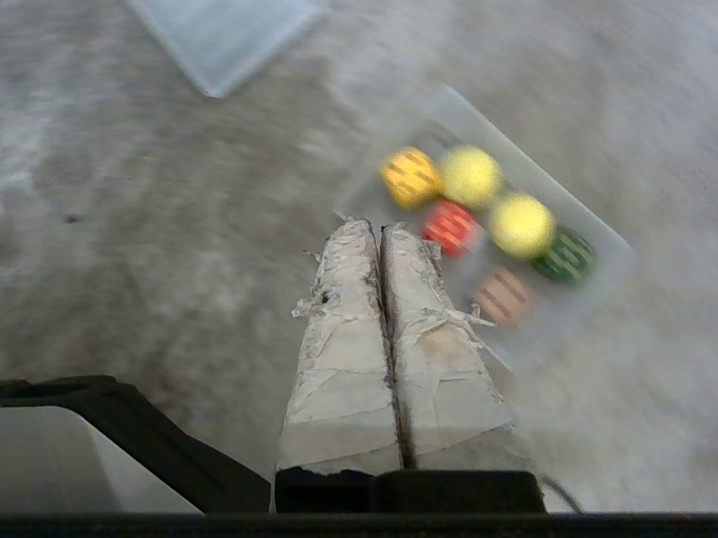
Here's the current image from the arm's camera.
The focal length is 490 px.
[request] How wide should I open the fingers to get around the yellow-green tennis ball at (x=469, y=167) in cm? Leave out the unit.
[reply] 6.6
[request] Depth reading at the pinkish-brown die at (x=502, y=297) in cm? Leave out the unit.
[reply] 51.2
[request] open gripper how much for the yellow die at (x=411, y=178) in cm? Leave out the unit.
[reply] 5.5
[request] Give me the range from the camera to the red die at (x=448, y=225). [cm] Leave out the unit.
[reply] 51.5
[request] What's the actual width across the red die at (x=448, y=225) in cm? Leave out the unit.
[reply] 5.4
